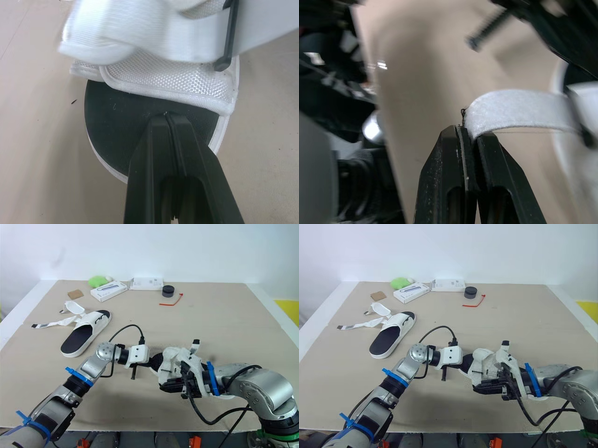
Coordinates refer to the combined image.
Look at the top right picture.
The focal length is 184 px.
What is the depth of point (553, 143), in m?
0.12
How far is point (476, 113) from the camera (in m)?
0.08
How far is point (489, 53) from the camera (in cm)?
17.1
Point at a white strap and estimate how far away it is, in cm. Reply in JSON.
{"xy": [518, 112], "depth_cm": 7.6}
